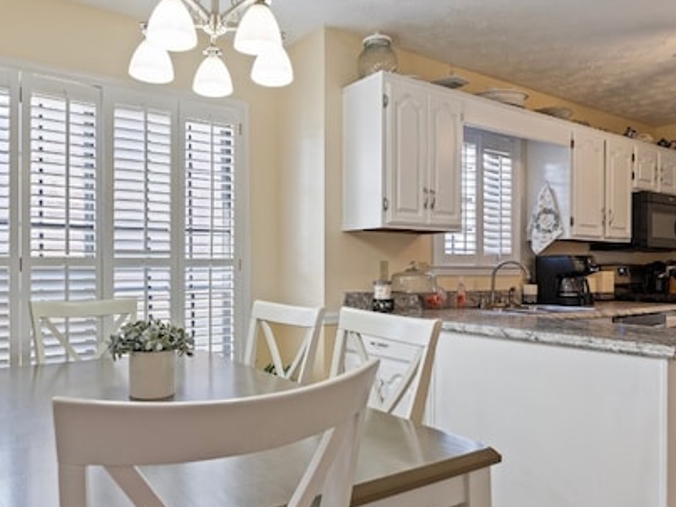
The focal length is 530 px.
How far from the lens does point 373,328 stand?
1691 mm

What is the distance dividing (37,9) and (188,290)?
5.12 feet

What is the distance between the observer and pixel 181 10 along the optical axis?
1.40 meters

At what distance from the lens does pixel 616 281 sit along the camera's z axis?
478cm

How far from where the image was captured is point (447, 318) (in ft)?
8.48

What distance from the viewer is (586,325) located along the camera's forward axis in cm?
220

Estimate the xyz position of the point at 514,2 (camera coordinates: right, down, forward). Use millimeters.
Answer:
(850, -1233, 2827)

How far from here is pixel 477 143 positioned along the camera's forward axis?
12.5 feet

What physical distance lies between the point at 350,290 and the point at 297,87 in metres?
1.24

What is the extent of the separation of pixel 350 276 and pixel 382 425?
1815 mm

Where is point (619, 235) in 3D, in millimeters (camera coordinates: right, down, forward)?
(2064, -124, 4257)

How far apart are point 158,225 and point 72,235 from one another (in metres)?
0.44

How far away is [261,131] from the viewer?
10.5 ft

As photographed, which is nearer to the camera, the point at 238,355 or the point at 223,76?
the point at 223,76

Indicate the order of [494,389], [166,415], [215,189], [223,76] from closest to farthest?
[166,415], [223,76], [494,389], [215,189]

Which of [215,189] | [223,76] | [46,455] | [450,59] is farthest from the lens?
[450,59]

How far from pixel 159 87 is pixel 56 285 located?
3.84 ft

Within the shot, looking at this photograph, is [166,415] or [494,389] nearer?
[166,415]

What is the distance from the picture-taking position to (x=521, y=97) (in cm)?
357

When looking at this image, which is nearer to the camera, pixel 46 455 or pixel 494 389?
pixel 46 455

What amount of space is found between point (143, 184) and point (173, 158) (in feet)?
0.76

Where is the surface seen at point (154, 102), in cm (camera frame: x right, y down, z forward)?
(-98, -80, 275)

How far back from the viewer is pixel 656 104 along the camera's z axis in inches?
181
